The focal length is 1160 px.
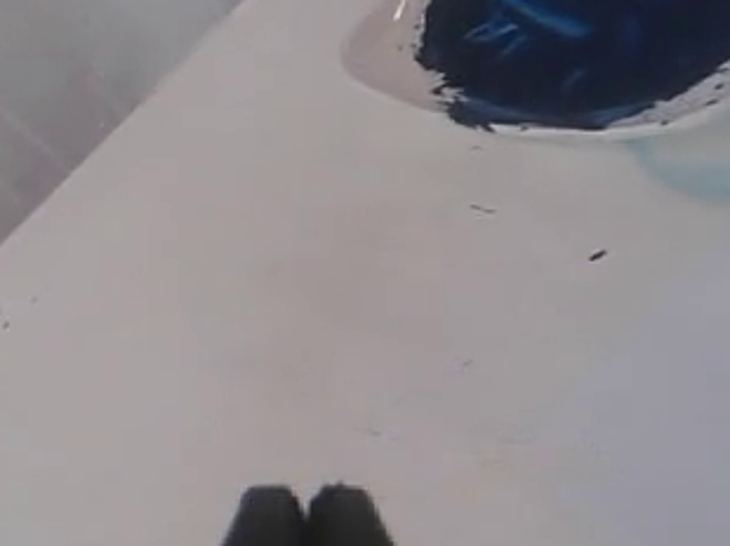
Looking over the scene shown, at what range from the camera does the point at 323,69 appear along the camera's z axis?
2.022 ft

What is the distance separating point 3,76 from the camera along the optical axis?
2.416ft

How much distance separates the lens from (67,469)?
0.511 metres

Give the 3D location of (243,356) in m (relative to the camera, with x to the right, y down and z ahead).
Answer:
(-0.052, 0.036, 0.498)

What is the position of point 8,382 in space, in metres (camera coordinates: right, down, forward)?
(-0.182, 0.056, 0.581)

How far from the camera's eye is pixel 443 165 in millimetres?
511

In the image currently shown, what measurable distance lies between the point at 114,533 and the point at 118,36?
404 mm

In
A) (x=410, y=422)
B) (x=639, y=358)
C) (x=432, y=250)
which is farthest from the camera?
(x=432, y=250)

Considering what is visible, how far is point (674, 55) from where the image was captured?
0.461 meters

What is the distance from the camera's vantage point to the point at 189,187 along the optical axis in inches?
24.05

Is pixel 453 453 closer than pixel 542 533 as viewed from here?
No

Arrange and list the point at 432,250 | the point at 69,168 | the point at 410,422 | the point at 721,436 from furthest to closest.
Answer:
the point at 69,168 → the point at 432,250 → the point at 410,422 → the point at 721,436

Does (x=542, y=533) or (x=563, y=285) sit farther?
(x=563, y=285)

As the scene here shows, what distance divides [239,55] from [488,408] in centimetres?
33.9

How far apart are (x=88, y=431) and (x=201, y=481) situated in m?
0.084

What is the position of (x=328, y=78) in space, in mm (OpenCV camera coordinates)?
(-19, -102, 608)

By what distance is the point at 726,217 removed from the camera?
410mm

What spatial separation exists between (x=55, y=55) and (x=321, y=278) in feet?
1.110

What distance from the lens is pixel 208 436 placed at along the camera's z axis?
18.76 inches

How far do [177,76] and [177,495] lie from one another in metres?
0.320

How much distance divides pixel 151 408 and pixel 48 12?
33.9 centimetres

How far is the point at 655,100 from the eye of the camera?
448mm

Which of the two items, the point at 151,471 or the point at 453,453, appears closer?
the point at 453,453
